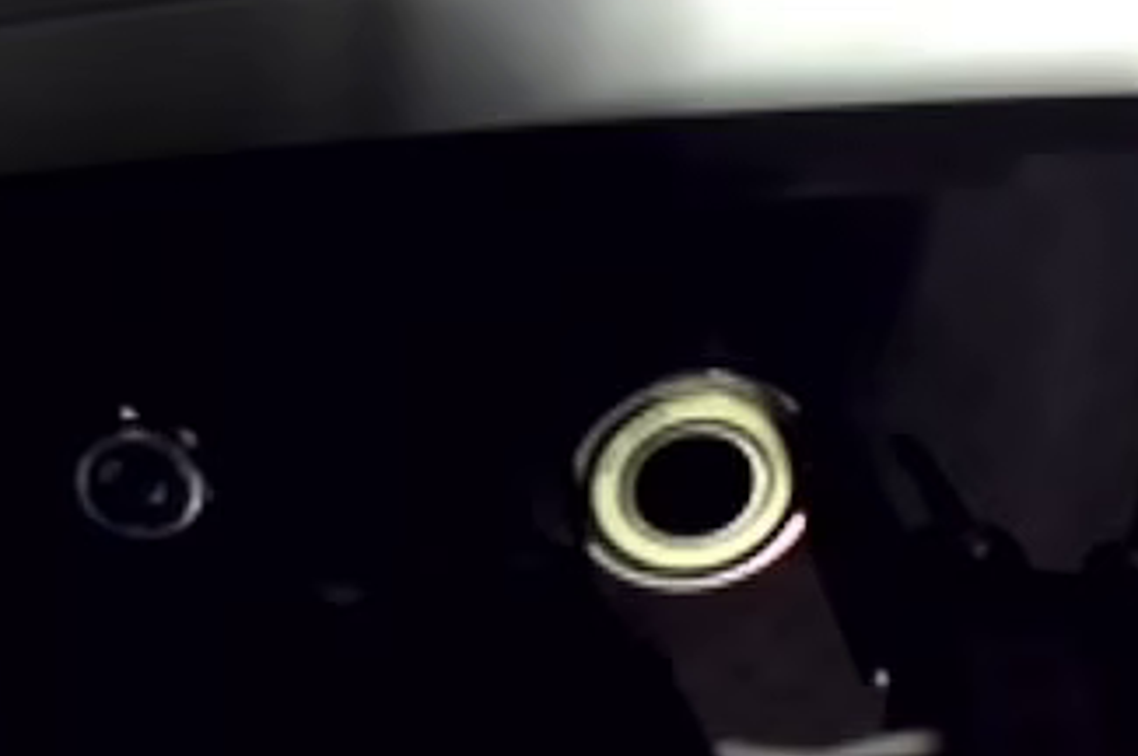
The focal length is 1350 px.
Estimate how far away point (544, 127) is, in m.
0.169
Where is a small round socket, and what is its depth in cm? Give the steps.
Pixel: (138, 481)
Edges: (94, 441), (183, 530)
Apparent size = √((183 − 94)² + (530 − 441)²) = 126 px
True size ≈ 1.7 cm
Distance = focal length × true size ÷ apparent size = 1350 × 1.7 ÷ 126 = 18.2 cm
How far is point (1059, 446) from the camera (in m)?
0.189
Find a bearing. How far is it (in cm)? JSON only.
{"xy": [702, 474], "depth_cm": 17.8}
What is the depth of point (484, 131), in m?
0.168
